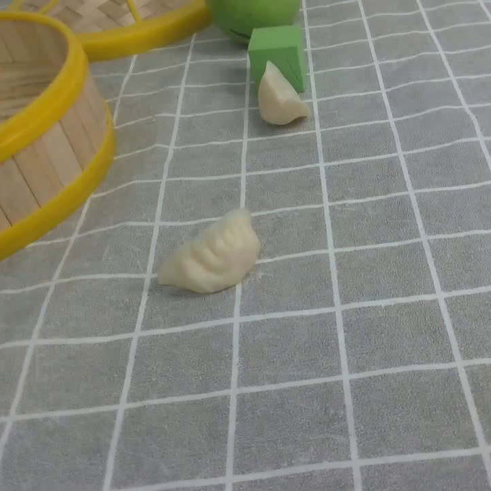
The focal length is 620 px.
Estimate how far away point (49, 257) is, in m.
0.343
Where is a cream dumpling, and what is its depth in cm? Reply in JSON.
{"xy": [211, 254], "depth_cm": 30.0}
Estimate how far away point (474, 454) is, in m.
0.230
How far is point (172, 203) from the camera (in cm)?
36.4
